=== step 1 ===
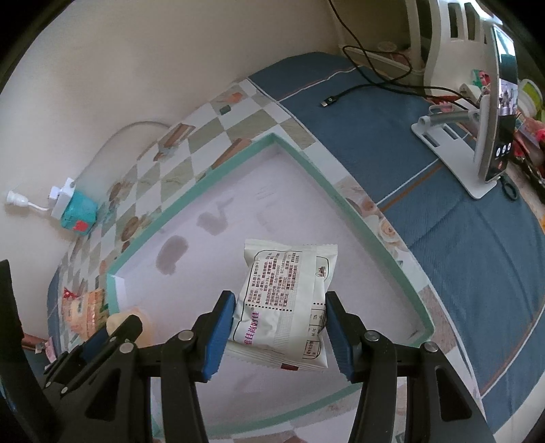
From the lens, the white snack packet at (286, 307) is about 10.6 cm away.
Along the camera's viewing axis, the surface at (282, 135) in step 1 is 23.6 cm out.
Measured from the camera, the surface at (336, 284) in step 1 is 15.7 cm away.
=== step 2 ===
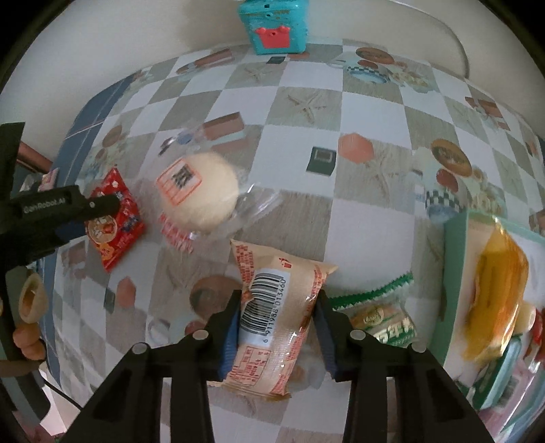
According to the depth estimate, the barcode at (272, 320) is 9.8 cm from the camera.
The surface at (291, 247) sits 14.4 cm from the camera.
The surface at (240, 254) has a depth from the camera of 12.3 cm.
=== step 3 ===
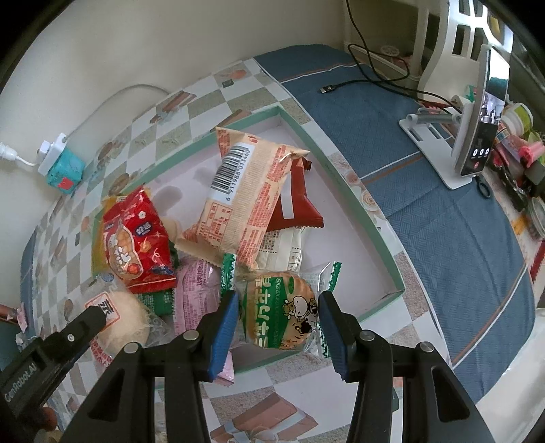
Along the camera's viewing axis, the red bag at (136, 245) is 13.8 cm out.
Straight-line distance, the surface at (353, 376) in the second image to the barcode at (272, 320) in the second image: 4.9 cm.
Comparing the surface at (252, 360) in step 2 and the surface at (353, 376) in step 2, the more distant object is the surface at (252, 360) in step 2.
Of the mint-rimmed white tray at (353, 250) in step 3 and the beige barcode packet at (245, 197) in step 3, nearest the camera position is the beige barcode packet.
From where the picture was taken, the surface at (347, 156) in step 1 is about 19.7 cm away.
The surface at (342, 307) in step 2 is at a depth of 12.8 cm.
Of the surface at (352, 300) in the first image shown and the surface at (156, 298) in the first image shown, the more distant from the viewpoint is the surface at (156, 298) in the first image shown.
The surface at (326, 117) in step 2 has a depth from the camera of 16.1 cm.
